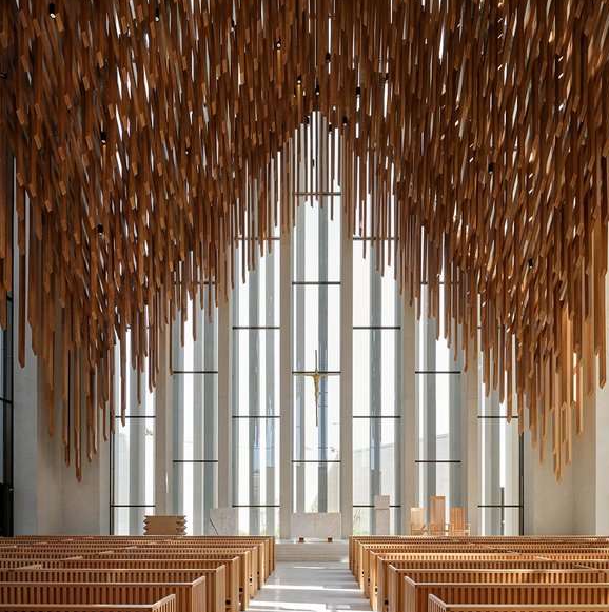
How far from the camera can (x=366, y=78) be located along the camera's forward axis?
1364cm

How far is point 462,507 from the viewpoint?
19687mm

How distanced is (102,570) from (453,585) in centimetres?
267

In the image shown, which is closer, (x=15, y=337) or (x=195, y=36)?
(x=195, y=36)

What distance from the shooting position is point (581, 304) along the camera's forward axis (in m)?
11.3

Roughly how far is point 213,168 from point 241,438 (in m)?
7.24

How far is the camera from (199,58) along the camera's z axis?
1228 centimetres

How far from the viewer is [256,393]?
2045cm

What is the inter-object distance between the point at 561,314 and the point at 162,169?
546cm

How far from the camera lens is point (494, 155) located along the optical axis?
1204cm

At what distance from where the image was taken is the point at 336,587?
39.6 ft

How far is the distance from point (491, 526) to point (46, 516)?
8696mm

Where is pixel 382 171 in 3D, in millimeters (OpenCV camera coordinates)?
(1252, -2150, 15986)

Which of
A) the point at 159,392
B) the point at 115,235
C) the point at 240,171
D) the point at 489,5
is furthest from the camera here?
the point at 159,392

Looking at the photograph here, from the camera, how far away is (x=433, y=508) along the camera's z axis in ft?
59.1

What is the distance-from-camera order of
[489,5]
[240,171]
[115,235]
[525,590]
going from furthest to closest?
[240,171] > [115,235] > [489,5] > [525,590]

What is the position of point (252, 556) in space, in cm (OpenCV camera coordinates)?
(-57, 272, 1082)

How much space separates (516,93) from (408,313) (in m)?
8.90

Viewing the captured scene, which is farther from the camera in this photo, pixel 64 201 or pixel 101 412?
pixel 101 412

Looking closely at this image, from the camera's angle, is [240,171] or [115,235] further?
[240,171]

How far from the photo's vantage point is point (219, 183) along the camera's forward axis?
15485 mm

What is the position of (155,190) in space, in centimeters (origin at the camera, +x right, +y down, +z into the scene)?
(-206, -160, 1389)

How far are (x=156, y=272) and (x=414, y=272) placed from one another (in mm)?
4222
